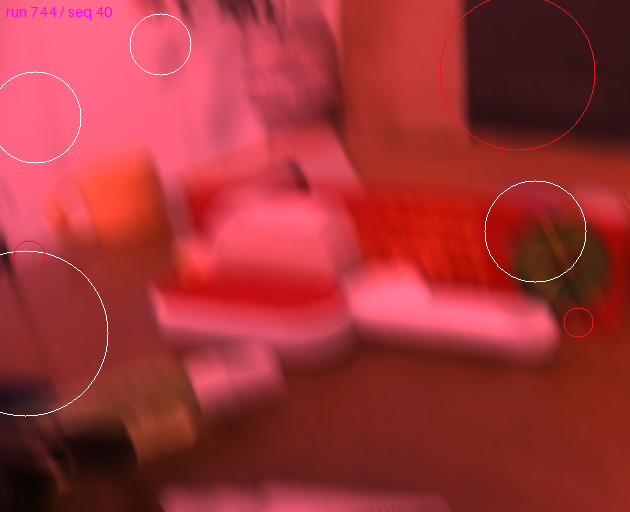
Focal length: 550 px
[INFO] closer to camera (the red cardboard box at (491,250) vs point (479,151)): the red cardboard box at (491,250)
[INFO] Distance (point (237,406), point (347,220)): 5.3 inches
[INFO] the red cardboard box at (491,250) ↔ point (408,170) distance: 10.9 inches
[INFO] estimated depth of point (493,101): 23.3 inches
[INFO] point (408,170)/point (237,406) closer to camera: point (237,406)
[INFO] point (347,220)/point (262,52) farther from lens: point (262,52)
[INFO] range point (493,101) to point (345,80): 9.7 inches
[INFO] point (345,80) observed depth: 30.3 inches
